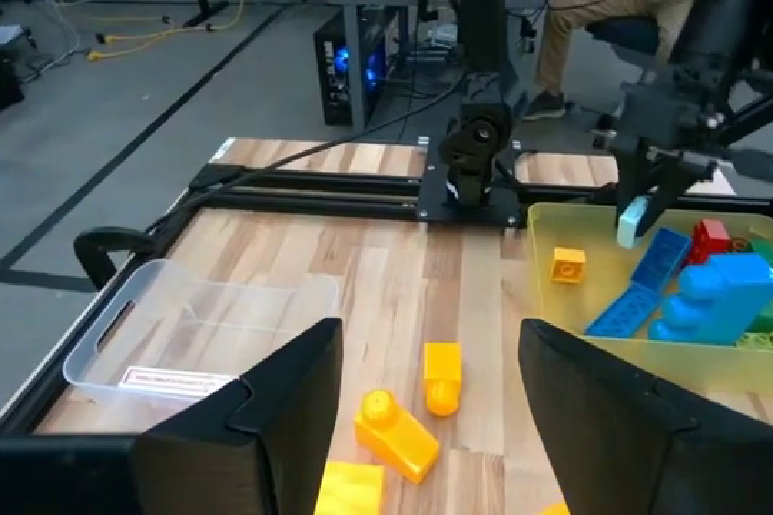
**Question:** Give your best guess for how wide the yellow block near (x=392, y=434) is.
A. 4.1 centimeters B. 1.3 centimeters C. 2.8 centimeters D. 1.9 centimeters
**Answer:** A

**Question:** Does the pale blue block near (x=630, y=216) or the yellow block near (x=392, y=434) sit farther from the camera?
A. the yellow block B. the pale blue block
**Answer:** B

